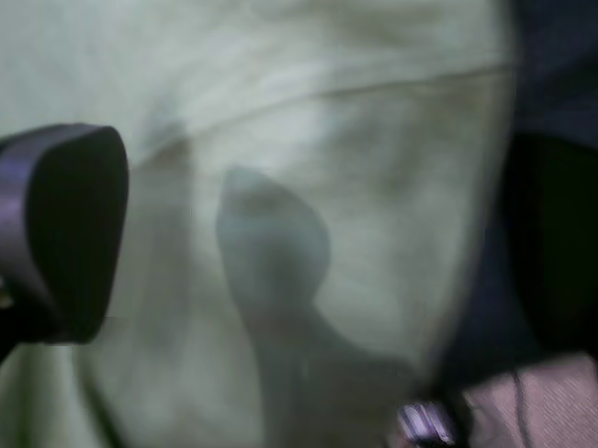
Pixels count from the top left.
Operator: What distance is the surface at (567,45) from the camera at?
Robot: 10.6 cm
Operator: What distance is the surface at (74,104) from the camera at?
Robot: 17.5 cm
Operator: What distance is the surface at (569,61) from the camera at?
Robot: 10.7 cm
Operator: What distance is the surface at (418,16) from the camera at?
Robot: 11.8 cm
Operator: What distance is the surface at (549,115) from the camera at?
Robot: 11.2 cm
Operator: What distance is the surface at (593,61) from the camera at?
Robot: 10.5 cm
